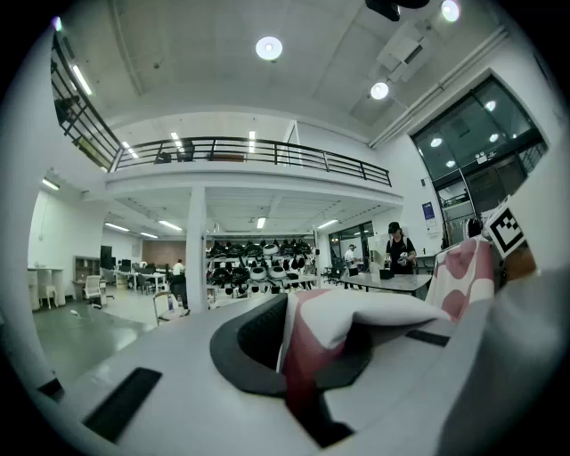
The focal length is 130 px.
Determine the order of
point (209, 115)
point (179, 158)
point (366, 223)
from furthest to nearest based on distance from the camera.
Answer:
point (366, 223) → point (209, 115) → point (179, 158)

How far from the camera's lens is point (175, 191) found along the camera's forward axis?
6.576ft

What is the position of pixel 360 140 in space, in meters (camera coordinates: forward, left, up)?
(3.978, -2.599, 3.103)

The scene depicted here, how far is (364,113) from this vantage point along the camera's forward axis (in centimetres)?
362.7

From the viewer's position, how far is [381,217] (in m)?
4.36

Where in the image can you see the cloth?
[335,326]

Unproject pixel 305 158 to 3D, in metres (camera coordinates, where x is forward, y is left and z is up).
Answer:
(3.094, -0.462, 1.706)

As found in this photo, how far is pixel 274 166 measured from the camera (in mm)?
2357

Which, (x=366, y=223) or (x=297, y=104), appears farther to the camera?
(x=366, y=223)

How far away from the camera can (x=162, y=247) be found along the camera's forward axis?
16.954 feet

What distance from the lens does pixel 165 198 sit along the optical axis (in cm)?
262.0

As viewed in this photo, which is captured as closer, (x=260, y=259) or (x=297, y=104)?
(x=260, y=259)

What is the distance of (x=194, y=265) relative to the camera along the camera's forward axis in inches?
69.10

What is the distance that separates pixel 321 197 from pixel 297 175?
2.475 feet

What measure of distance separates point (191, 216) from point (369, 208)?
539.9 centimetres

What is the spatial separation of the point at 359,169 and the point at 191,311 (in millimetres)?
5006

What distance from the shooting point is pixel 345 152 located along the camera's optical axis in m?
3.65

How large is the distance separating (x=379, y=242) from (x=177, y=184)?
5567 mm
